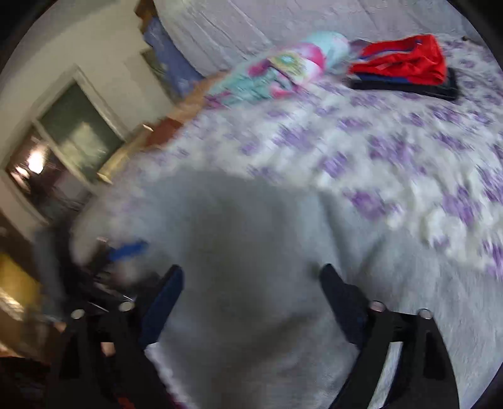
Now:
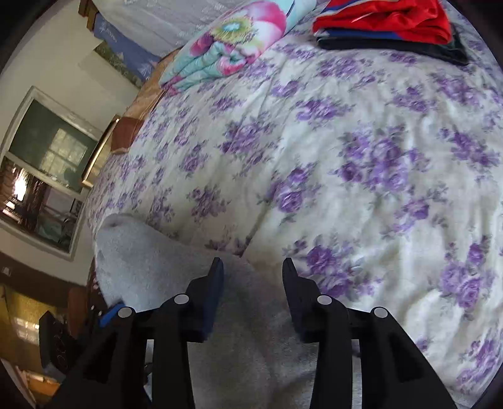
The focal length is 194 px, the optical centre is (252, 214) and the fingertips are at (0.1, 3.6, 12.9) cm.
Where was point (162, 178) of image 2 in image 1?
[214, 161]
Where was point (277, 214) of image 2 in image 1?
[325, 176]
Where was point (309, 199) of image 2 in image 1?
[348, 168]
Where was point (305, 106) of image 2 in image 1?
[341, 121]
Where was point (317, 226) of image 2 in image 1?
[355, 180]
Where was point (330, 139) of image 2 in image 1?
[360, 138]
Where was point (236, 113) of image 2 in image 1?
[287, 121]
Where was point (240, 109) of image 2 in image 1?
[291, 119]
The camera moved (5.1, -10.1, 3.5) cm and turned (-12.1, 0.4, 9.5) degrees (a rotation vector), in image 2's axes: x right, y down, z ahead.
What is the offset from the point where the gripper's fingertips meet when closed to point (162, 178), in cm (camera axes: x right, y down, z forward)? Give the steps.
In image 1: (214, 161)
Lens distortion: small
With the camera's turn undone = (214, 161) rotated by (12.1, -0.4, -9.5) degrees = (197, 122)
Parallax in y = 122 - 178 = -56 px
Pixels from centre = 122 - 214 = -92 px
Depth = (focal length × move down - pixels from centre × move ahead) / parallax = (194 × (-10.1) - (-92) × 3.5) / (-56) = (-1959.4 - (-322)) / (-56) = -1637.4 / (-56) = 29.2 cm
Right of the camera ≈ -14.8 cm
Down from the camera ≈ -5.9 cm
Offset = (right, down, depth) - fingertips = (-14.8, -5.9, 29.2) - (0.1, 3.6, 12.9) = (-14.9, -9.5, 16.3) cm
Between the fingers? no
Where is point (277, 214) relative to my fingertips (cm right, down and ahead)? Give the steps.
In image 1: (325, 176)
Lens distortion: small
With the camera's turn undone = (325, 176) rotated by (12.1, -0.4, -9.5) degrees = (317, 119)
Parallax in y = 119 - 214 = -95 px
Pixels from centre = 119 - 214 = -95 px
Depth = (focal length × move down - pixels from centre × move ahead) / parallax = (194 × (-10.1) - (-95) × 3.5) / (-95) = (-1959.4 - (-332.5)) / (-95) = -1626.9 / (-95) = 17.1 cm
Right of the camera = (x - centre x) × depth / focal length = (277 - 252) × 17.1 / 194 = 2.2 cm
Down from the camera = (y - centre y) × depth / focal length = (214 - 214) × 17.1 / 194 = 0.0 cm
Offset = (right, down, depth) - fingertips = (2.2, 0.0, 17.1) - (0.1, 3.6, 12.9) = (2.1, -3.6, 4.2) cm
Between the fingers? no
